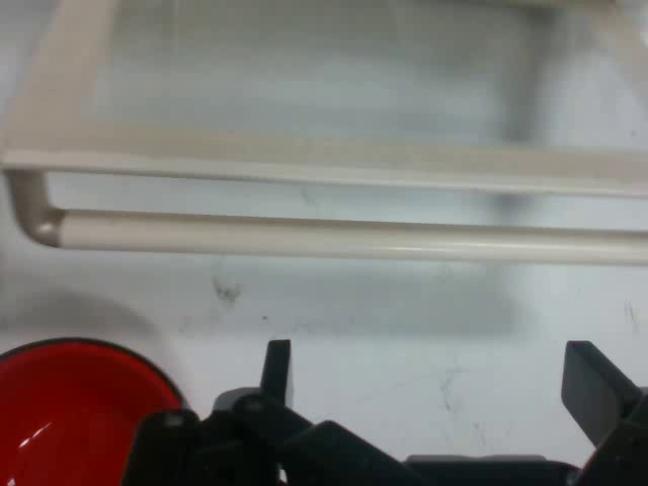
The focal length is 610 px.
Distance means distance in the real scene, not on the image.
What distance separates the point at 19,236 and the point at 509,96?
0.403m

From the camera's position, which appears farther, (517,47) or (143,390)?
(517,47)

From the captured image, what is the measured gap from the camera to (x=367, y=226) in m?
0.352

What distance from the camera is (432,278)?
1.571ft

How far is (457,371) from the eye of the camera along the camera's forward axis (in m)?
0.465

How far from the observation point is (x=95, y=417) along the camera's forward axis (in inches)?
16.27

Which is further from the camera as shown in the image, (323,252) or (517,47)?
(517,47)

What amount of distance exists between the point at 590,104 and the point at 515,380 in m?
0.245

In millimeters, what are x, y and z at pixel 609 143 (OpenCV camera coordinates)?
(239, -84, 521)

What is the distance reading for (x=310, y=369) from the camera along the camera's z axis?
17.80 inches

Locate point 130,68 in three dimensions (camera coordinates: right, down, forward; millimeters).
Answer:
(-153, -137, 485)

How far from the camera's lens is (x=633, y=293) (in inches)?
19.51

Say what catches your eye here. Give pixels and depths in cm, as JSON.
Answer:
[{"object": "rounded cream bar handle", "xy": [335, 237], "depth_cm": 34.6}]

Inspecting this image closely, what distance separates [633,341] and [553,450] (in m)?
0.109

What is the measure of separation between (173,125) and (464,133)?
0.235 m

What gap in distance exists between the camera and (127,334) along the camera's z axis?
17.42 inches

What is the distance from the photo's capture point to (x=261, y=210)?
47.5cm
